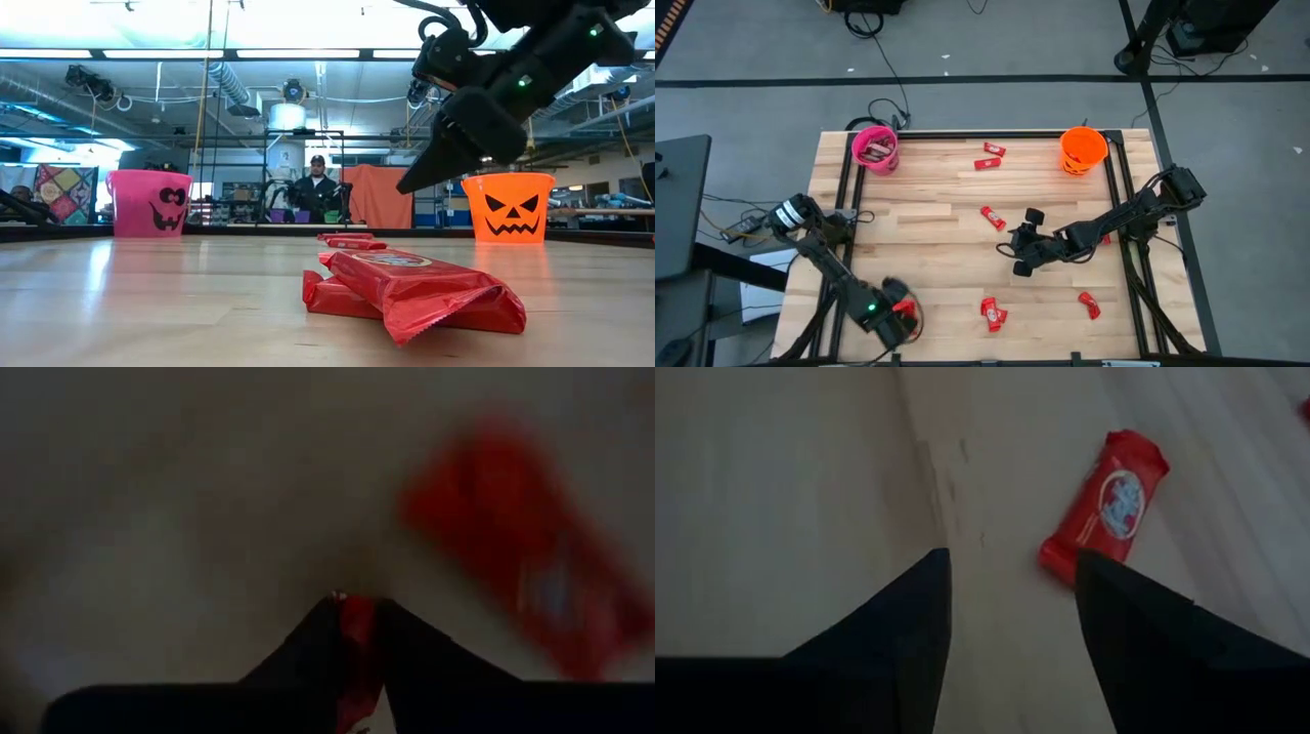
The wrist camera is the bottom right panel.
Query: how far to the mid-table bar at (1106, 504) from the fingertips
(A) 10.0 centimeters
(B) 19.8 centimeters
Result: A
